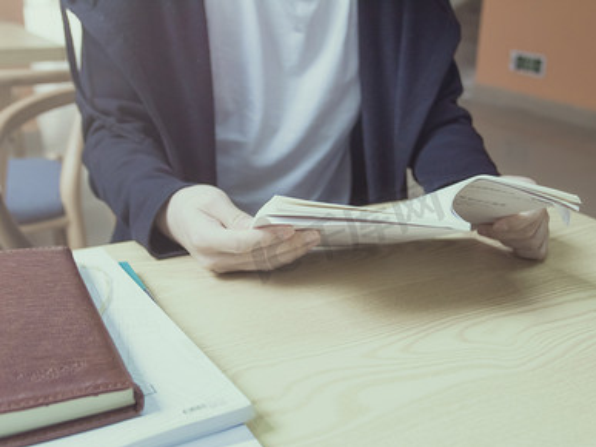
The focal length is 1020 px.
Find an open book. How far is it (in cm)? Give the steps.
Position in the image: (416, 213)
Edge pixels: (256, 225), (576, 198)
Apparent size = √((576 − 256)² + (225 − 198)²) = 321 px
Real size ≈ 34.0 cm
Depth = focal length × real size ÷ apparent size = 1020 × 34.0 ÷ 321 = 108.0 cm
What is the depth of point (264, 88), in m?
1.520
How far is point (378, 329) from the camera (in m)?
1.045
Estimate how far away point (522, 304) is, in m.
1.112
